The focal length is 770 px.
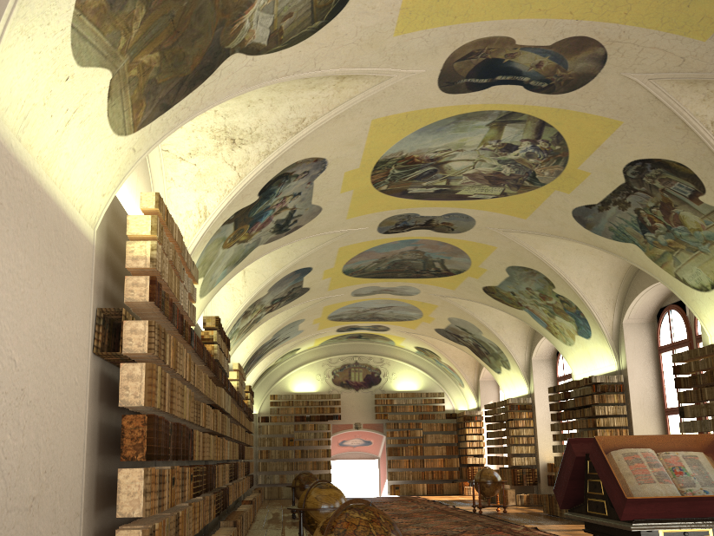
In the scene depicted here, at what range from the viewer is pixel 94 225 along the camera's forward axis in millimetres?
7912

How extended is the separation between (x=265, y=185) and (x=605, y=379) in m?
12.0

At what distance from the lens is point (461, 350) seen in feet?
116

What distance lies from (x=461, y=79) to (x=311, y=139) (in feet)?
8.18

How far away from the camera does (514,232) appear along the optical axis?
1917 cm

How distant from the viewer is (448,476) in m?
36.3

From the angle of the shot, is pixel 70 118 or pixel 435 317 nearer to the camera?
pixel 70 118

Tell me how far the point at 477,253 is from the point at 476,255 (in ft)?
0.54

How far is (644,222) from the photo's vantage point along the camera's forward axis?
16.0 metres

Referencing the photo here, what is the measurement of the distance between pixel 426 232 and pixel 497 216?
231 cm

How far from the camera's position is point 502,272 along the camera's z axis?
73.5ft

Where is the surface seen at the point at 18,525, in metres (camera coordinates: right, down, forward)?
(-2.49, 1.89, 5.53)

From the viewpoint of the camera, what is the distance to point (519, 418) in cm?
2984

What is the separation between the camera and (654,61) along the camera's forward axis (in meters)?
11.3

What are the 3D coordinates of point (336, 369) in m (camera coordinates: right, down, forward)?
(-1.03, 5.00, 37.85)

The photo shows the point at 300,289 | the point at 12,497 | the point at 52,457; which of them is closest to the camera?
the point at 12,497

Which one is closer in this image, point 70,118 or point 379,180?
point 70,118

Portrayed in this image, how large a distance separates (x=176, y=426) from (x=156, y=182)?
13.6 ft

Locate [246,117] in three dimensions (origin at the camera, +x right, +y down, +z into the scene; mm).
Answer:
(-1637, -2231, 11460)

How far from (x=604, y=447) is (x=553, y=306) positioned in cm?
1585

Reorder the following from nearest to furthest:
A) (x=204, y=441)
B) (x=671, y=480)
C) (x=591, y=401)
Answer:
(x=671, y=480)
(x=204, y=441)
(x=591, y=401)

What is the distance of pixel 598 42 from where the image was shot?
11.0 metres

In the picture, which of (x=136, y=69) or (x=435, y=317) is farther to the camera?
(x=435, y=317)
